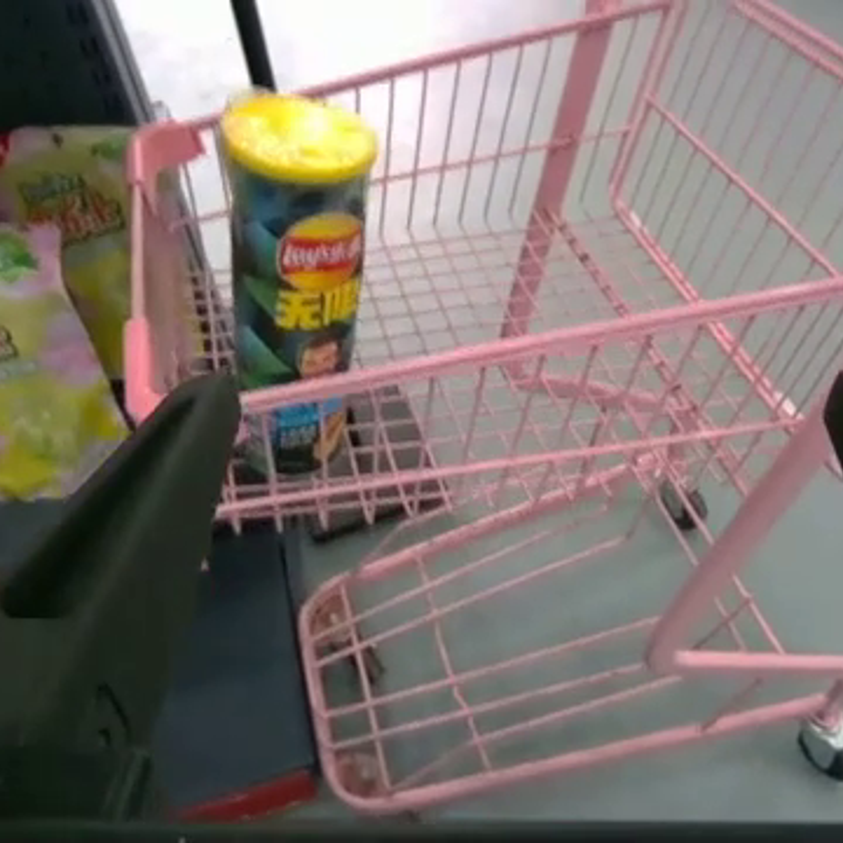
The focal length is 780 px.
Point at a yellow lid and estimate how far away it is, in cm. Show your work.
Position in the image: (298, 139)
Endpoints: (220, 124), (376, 155)
Size in the image = sqrt((376 - 220)^2 + (155 - 124)^2) = 159 px
Real size ≈ 7.0 cm
Depth = focal length * real size / size in the image = 780 * 7.0 / 159 = 34.3 cm
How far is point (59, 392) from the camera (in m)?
0.551
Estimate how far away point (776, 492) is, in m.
0.489
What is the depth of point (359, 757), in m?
0.848
